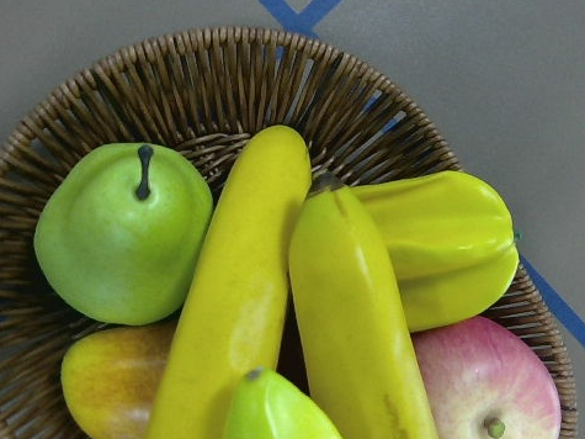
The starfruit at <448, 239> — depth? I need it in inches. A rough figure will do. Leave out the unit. 8
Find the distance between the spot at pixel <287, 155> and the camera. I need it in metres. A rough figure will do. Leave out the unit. 0.22
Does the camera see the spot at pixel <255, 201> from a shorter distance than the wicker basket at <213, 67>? Yes
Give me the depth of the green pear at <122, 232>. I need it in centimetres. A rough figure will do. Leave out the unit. 20
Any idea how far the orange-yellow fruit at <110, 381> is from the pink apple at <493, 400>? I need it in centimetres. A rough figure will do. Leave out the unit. 15
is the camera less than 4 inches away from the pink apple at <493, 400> No
